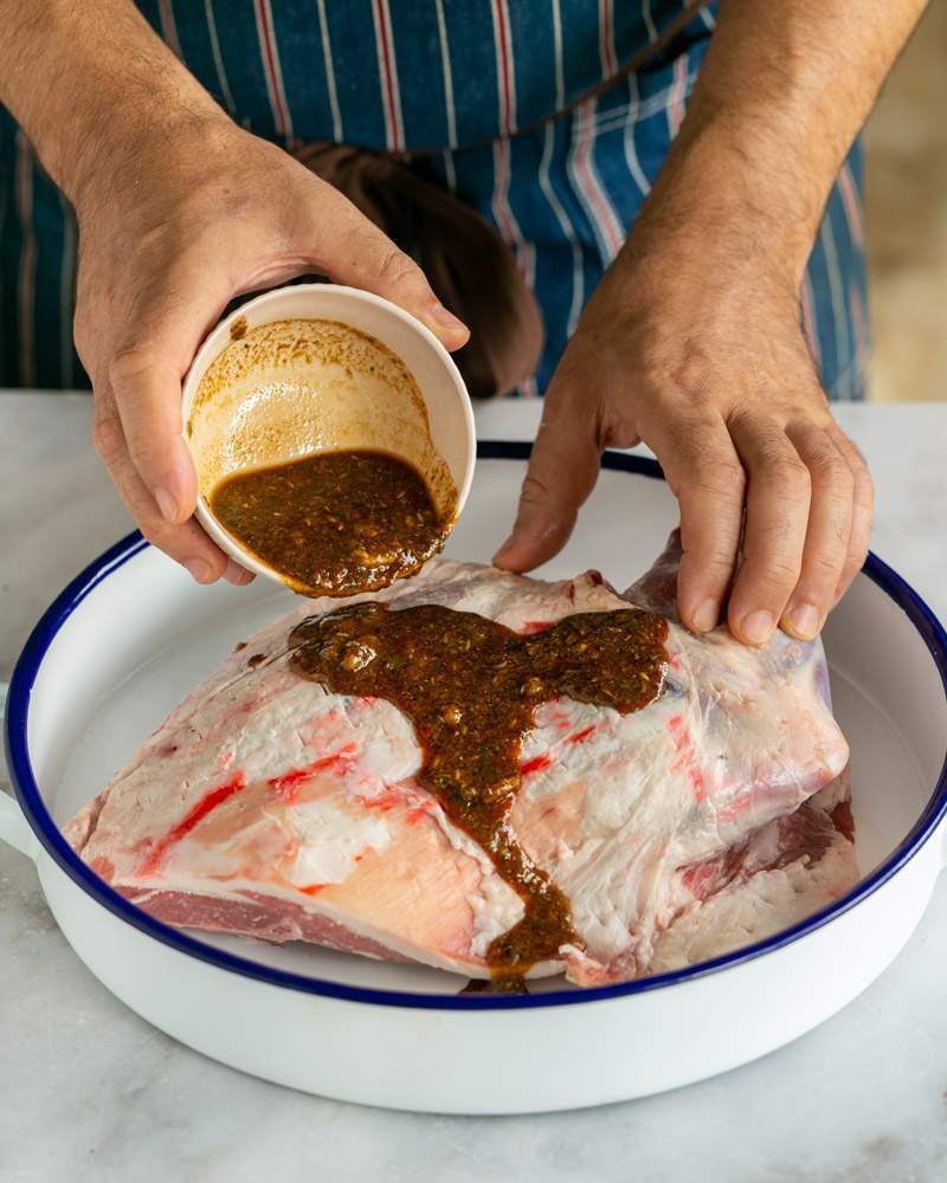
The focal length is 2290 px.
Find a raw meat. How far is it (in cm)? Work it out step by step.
Pixel: (580, 810)
Edge pixels: (65, 828), (846, 787)
Size in pixels = sqrt((846 - 65)**2 + (828 - 787)**2) = 782 px
Real size ~ 25.9 cm
Distance = focal length * real size / size in pixels = 2290 * 25.9 / 782 = 75.8 cm
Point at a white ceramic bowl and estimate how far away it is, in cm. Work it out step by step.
Pixel: (349, 409)
Edge pixels: (184, 414), (468, 395)
Size in pixels = sqrt((468 - 184)**2 + (414 - 395)**2) = 285 px
Real size ~ 10.0 cm
Distance = focal length * real size / size in pixels = 2290 * 10.0 / 285 = 80.4 cm
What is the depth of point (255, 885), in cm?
73.2
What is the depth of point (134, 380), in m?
0.735
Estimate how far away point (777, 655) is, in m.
0.797
